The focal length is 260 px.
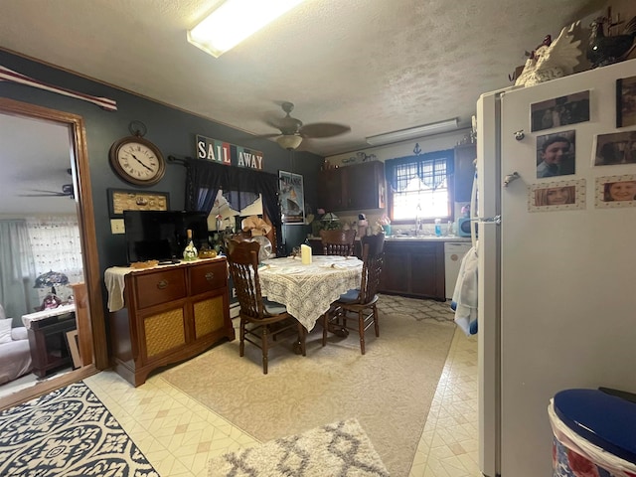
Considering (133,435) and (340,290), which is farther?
(340,290)

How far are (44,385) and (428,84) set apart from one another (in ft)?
13.8

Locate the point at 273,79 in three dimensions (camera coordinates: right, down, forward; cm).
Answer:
(-39, -140, 230)

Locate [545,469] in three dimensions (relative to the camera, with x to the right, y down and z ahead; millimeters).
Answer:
(897, 913, 1028)

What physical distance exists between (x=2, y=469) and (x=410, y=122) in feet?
14.9

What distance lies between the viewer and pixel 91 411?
69.7 inches

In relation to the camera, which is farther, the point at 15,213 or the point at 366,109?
the point at 15,213

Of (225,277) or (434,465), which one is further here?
(225,277)

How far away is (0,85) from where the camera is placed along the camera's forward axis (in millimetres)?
1779

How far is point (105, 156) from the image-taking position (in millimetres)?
2285

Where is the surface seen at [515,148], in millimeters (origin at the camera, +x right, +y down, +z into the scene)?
(781, -356, 1030)

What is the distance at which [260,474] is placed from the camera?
1255 millimetres

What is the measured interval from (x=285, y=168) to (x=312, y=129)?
85 centimetres

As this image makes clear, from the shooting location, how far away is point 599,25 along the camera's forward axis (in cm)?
108

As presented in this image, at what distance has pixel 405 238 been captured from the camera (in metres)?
3.99

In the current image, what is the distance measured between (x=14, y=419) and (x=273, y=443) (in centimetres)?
179

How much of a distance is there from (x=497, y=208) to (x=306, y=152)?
3989mm

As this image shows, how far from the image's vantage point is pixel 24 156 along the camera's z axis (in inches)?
127

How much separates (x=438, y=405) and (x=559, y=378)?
36.1 inches

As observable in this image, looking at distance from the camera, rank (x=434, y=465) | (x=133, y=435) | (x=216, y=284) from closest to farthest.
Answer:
(x=434, y=465) < (x=133, y=435) < (x=216, y=284)

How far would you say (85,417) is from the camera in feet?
5.64

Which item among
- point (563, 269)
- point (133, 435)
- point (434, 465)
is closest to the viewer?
point (563, 269)

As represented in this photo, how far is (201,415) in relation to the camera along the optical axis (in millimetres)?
1681
